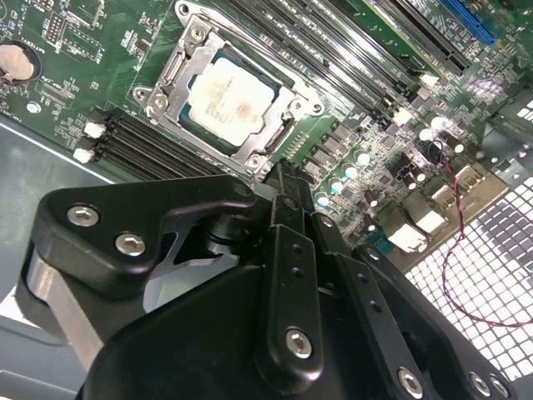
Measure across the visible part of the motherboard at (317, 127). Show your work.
True span ≈ 29.8 cm
Edge pixels: (27, 127), (485, 127)
Span in pixels = 485 − 27 = 458 px
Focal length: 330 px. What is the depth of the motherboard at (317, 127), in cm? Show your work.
Depth = focal length × true span / span in pixels = 330 × 29.8 / 458 = 21.5 cm
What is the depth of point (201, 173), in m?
0.230
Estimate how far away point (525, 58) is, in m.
0.174
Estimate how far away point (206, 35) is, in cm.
17.9
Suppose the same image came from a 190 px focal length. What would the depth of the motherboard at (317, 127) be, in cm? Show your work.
Depth = focal length × true span / span in pixels = 190 × 29.8 / 458 = 12.4 cm
